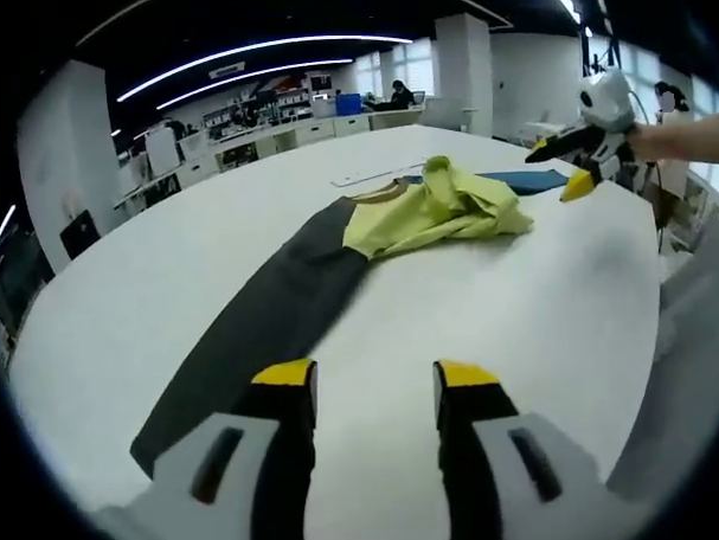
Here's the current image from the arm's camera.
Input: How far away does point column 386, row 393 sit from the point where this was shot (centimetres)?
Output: Point column 386, row 393 sits about 17.2 centimetres away.
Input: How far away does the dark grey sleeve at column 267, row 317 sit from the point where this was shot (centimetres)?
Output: The dark grey sleeve at column 267, row 317 sits about 23.3 centimetres away.
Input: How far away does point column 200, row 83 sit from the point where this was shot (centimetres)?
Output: Point column 200, row 83 sits about 359.7 centimetres away.
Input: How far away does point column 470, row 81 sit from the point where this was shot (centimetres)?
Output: Point column 470, row 81 sits about 284.1 centimetres away.
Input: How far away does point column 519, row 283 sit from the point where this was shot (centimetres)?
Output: Point column 519, row 283 sits about 23.3 centimetres away.
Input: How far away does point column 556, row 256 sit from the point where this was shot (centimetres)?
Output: Point column 556, row 256 sits about 25.3 centimetres away.
